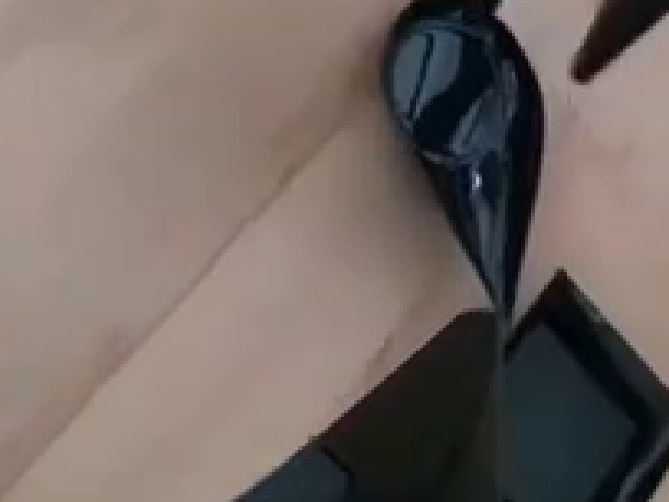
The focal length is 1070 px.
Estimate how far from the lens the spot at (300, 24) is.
Approx. 29.1 centimeters.
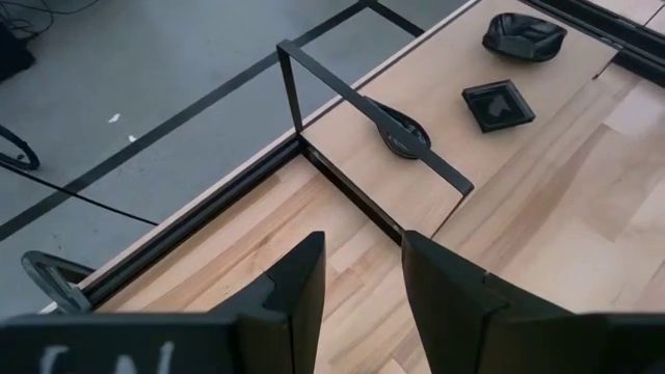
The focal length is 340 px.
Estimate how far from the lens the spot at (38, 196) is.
Approx. 139.7 centimeters.
